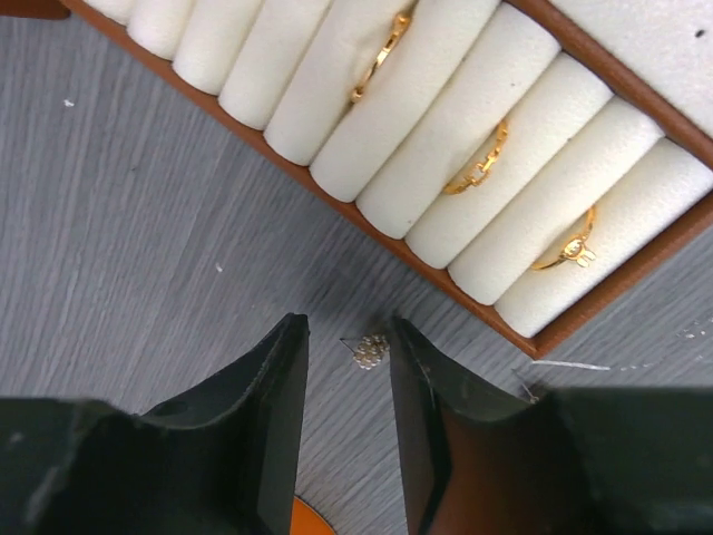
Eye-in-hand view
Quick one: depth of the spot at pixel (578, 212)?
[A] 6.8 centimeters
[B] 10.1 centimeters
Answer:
[B]
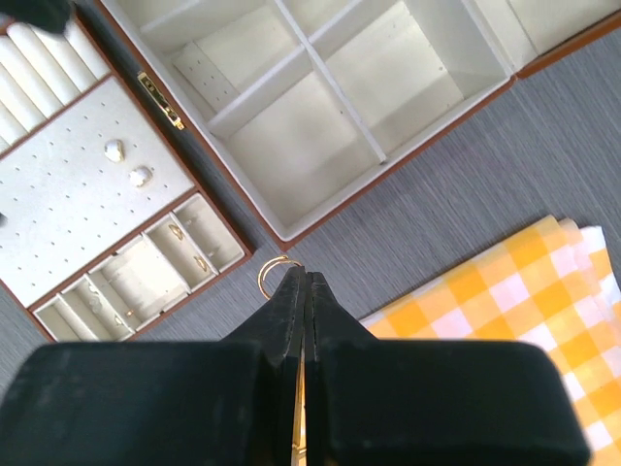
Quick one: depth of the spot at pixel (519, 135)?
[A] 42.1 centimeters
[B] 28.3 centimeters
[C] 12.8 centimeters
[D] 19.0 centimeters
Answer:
[B]
